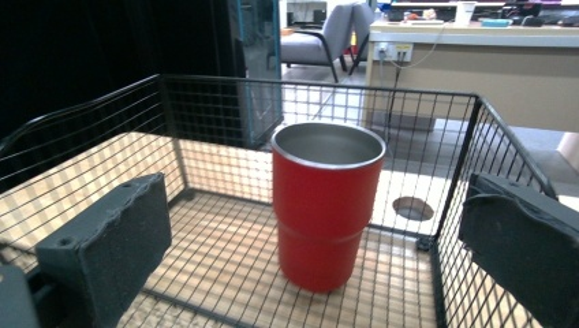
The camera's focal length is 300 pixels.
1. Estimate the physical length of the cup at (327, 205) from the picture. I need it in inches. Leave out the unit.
5.6
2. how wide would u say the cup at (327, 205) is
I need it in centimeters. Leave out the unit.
7.5
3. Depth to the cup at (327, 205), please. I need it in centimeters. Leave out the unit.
20.1
